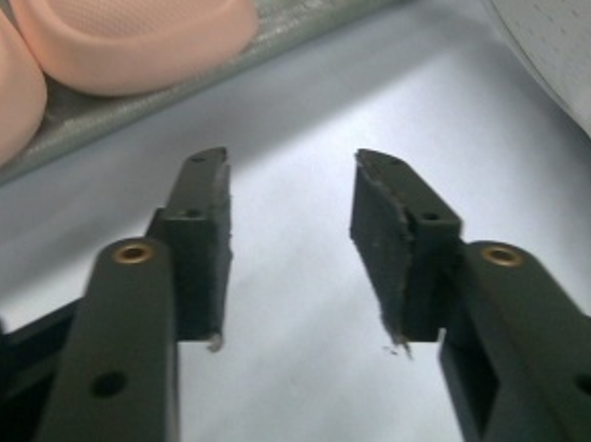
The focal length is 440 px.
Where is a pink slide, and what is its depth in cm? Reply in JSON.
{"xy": [135, 19], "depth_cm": 15.6}
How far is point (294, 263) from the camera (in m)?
0.147
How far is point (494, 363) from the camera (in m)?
0.062
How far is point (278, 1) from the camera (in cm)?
21.7
